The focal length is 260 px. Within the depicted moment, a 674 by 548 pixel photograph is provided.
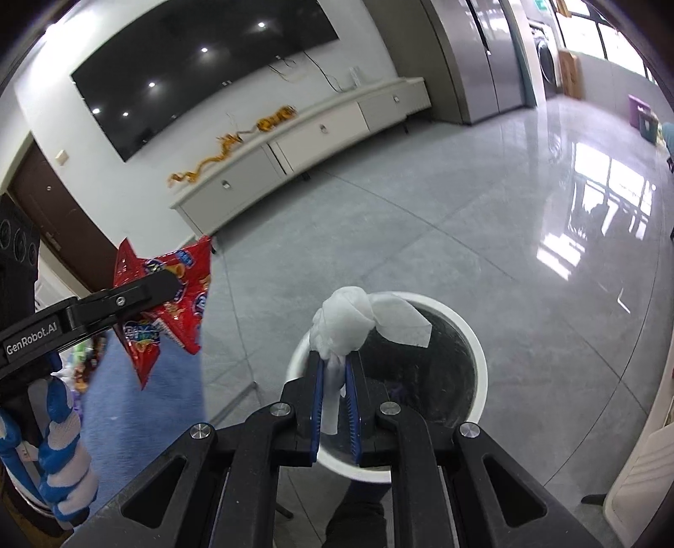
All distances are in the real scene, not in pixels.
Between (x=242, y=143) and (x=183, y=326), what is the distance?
154.4cm

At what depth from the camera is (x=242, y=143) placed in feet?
4.265

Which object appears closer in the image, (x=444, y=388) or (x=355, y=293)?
(x=355, y=293)

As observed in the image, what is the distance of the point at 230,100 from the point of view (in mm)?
1163

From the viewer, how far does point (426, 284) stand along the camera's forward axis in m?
0.728

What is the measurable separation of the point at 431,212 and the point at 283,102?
1.215 m

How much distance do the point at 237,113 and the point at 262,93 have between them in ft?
0.674

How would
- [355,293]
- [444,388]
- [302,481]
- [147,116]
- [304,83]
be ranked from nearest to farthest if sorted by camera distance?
[355,293]
[444,388]
[302,481]
[147,116]
[304,83]

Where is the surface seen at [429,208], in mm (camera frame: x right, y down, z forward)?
(380, -334, 936)

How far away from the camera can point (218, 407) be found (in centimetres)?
73.7

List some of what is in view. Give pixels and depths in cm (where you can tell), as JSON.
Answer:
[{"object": "wrapper", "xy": [181, 304], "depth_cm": 14.2}, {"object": "wall TV", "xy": [202, 68]}, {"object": "long white cabinet", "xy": [295, 143], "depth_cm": 128.3}]

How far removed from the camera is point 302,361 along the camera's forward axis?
33.6 cm

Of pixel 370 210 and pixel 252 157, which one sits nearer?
pixel 370 210

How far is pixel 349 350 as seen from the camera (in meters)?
0.114

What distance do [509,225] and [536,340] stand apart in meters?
0.439

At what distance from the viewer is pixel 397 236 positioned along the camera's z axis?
90.9 centimetres

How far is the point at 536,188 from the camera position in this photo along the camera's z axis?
0.772m

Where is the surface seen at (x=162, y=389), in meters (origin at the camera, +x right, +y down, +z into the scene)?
(-0.227, 0.128, 0.271)
